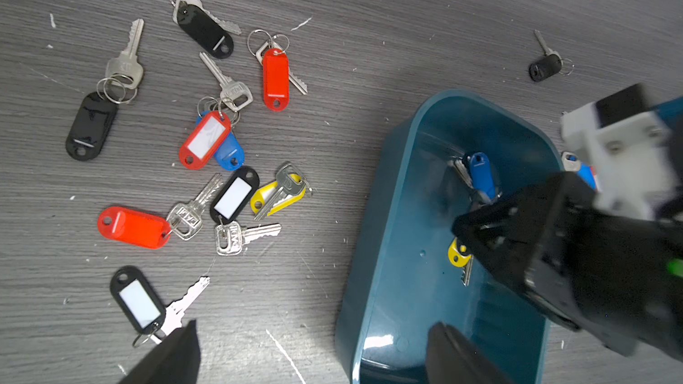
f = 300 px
<question>Would panning the wrist camera slightly left bring the red-tagged key at <134, 227> nearer the image centre?
(a) yes
(b) no</question>
<answer>a</answer>
<question>Would the claim 'the red tag at <276, 67> sits to the left of the red-tagged key at <134, 227> from the camera's view' be accurate?
(a) no
(b) yes</question>
<answer>a</answer>
<question>After the wrist spins the camera 180 degrees about its viewing axis, where does the bare silver key at <186, 214> appear, left or right?
(a) left
(b) right</question>
<answer>b</answer>
